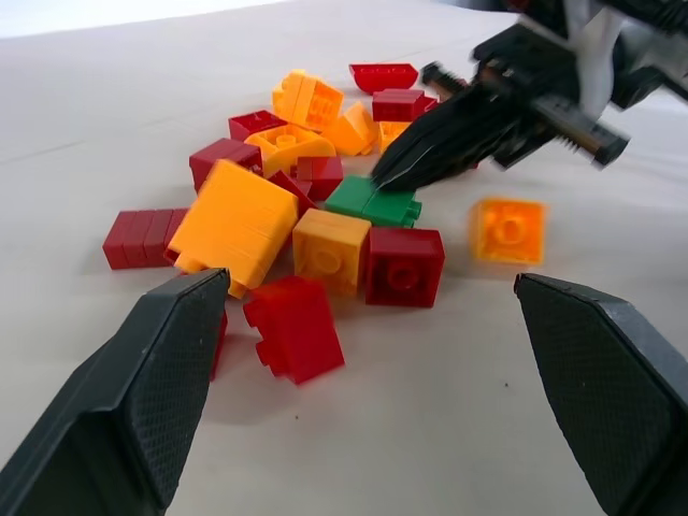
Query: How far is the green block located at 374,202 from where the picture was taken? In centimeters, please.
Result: 20.2
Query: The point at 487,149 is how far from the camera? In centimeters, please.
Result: 20.7
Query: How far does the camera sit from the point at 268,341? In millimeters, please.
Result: 148
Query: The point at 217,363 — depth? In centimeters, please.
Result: 16.4
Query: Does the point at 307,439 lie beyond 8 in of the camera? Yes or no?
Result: no
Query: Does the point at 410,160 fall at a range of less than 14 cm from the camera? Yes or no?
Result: no
